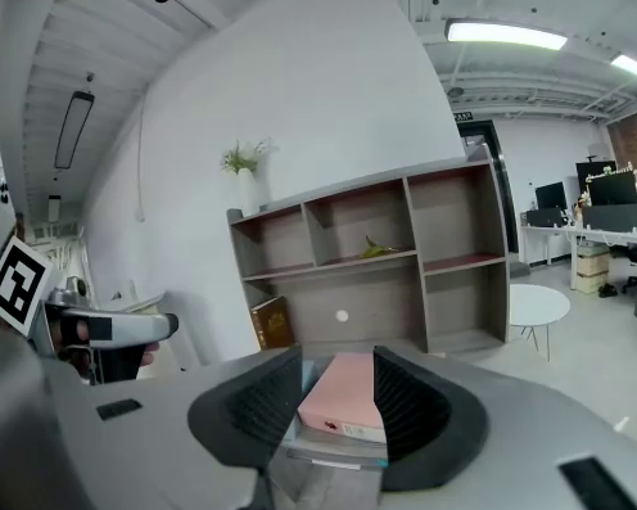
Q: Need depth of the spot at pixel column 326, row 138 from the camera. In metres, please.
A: Roughly 0.659 meters.
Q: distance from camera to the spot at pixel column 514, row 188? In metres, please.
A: Roughly 2.176 meters.
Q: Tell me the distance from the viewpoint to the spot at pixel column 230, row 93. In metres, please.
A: Roughly 0.788 meters.
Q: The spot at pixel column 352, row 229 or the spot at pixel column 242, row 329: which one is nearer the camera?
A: The spot at pixel column 352, row 229.
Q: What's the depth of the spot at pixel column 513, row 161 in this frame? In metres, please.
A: Roughly 2.102 meters.
